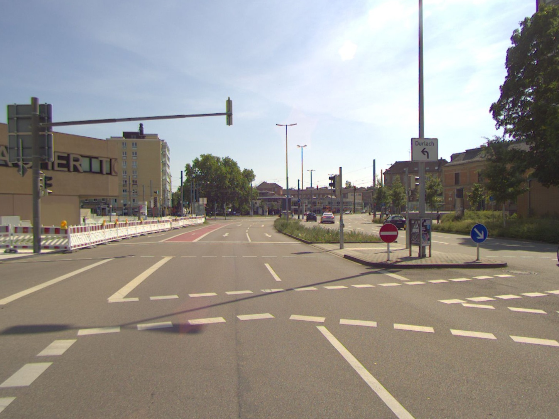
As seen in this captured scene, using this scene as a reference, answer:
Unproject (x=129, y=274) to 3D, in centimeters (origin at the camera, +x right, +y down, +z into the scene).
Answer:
(-341, 141, 844)

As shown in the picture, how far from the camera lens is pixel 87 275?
8.26 m

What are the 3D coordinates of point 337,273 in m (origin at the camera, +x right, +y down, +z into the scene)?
(1.40, 1.49, 9.28)

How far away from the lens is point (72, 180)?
29530 mm

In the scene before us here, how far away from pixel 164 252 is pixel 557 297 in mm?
10772

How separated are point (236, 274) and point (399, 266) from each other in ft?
15.2

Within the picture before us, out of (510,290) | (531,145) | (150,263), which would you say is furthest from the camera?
(531,145)

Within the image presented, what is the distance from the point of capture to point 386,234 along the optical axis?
39.0 feet

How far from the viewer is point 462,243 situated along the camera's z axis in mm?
18962

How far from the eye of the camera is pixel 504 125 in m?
33.8

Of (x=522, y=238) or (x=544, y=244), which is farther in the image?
(x=522, y=238)

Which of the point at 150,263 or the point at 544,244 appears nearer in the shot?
the point at 150,263

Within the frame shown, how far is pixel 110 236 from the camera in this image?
850 inches

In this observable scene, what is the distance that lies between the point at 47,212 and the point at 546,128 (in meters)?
35.6

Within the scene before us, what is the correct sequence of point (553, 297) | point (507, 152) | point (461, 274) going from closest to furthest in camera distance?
point (553, 297) < point (461, 274) < point (507, 152)

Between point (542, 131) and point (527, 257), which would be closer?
point (527, 257)

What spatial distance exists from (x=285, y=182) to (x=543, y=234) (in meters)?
29.5

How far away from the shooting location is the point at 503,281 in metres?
8.73

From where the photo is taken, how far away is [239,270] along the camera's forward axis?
9417mm

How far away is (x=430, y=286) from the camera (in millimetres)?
7987

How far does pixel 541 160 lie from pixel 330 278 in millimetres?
31234

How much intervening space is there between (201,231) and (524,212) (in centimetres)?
3903

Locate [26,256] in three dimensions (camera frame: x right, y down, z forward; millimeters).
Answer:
(-8685, 1537, 12590)
